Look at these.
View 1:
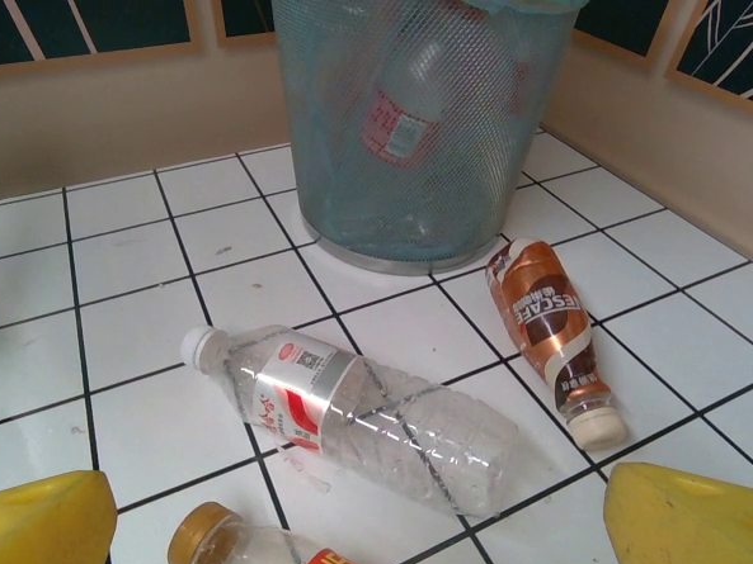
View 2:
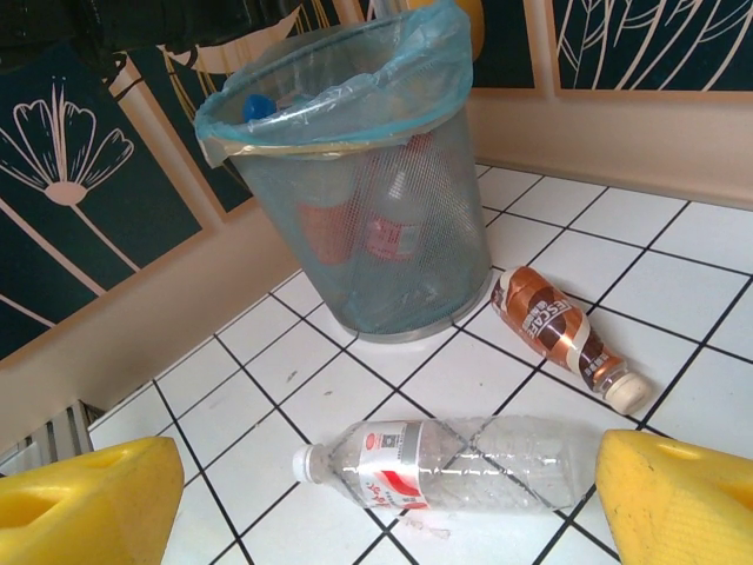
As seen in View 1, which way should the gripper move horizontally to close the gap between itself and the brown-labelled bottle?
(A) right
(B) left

(A)

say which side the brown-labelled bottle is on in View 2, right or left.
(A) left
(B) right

(B)

